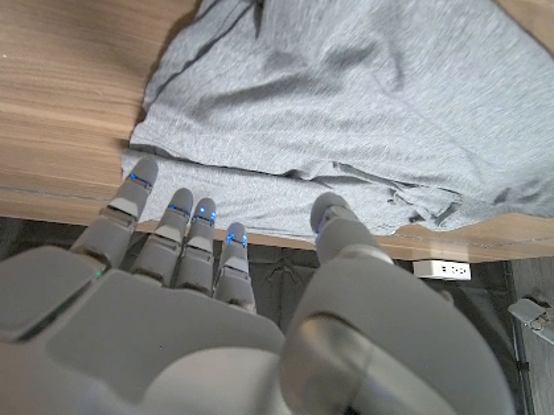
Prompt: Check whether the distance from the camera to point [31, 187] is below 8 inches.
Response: no

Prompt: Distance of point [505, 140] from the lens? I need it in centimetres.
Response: 27.4

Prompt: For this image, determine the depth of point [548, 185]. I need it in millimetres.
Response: 356

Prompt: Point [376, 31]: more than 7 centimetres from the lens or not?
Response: yes

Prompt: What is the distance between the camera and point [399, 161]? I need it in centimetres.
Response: 31.1

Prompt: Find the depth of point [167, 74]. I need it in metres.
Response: 0.190

